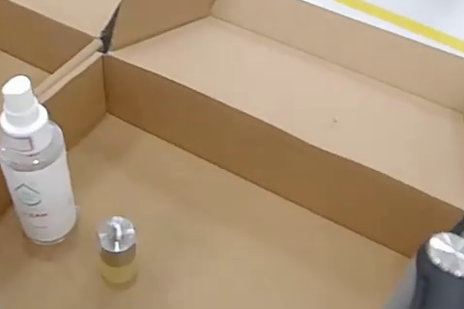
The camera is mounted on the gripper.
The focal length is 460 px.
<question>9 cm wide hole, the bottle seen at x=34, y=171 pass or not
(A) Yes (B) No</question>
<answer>A</answer>
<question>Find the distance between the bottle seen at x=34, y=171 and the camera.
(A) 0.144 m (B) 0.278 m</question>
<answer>B</answer>
